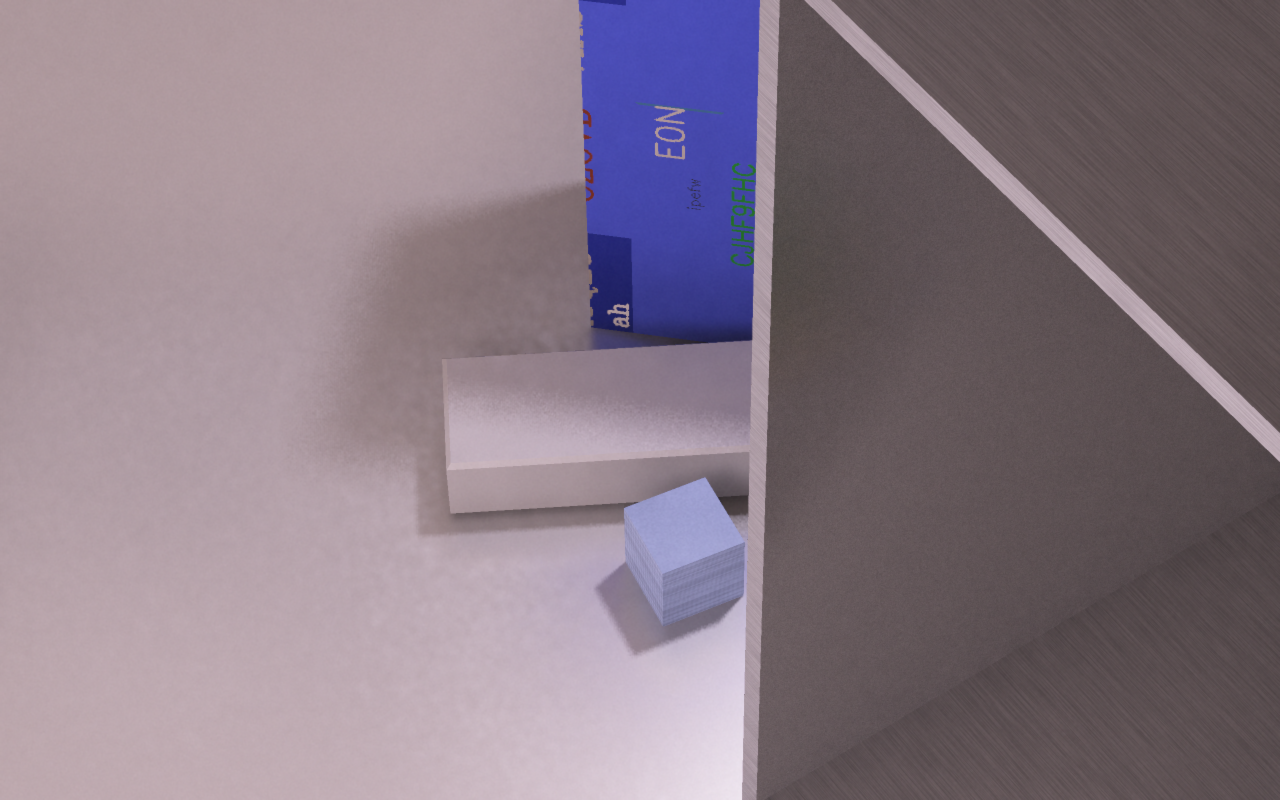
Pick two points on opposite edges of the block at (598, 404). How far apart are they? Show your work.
Actual span ≈ 4.5 cm
Opposite edges: (595, 350), (604, 503)
Span in the image = √((604 − 595)² + (503 − 350)²) = 153 px
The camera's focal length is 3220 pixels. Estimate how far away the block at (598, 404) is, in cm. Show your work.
Depth = focal length × actual span ÷ span in the image = 3220 × 4.5 ÷ 153 = 94.7 cm
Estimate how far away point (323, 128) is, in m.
1.016
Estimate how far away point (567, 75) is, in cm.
102.9
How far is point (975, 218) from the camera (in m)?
0.718
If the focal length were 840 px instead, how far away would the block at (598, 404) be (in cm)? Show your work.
Depth = focal length × actual span ÷ span in the image = 840 × 4.5 ÷ 153 = 24.7 cm
